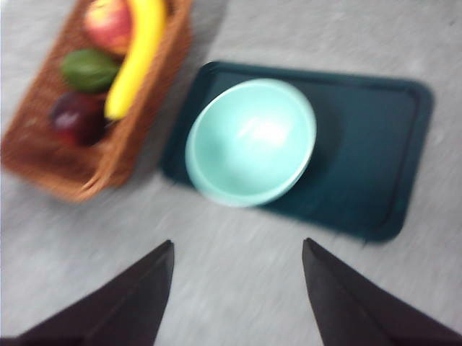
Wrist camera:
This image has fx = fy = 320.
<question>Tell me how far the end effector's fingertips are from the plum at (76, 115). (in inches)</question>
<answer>13.6 in</answer>
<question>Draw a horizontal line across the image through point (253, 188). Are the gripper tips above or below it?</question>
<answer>below</answer>
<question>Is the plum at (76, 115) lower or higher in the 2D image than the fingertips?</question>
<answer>higher</answer>
